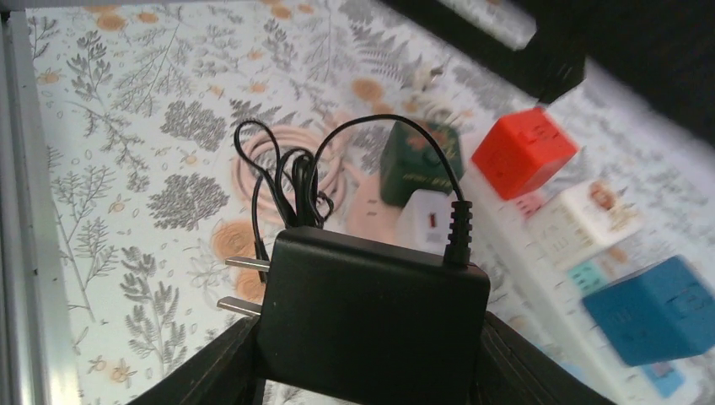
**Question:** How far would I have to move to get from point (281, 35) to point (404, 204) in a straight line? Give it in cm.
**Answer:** 30.1 cm

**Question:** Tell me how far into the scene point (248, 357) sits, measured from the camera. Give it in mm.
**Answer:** 82 mm

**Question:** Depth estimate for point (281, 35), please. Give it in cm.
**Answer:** 46.5 cm

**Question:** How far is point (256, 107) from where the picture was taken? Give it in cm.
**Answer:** 38.9 cm

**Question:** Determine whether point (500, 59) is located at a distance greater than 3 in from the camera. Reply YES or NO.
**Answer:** YES

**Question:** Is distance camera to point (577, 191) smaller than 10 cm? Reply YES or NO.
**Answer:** NO

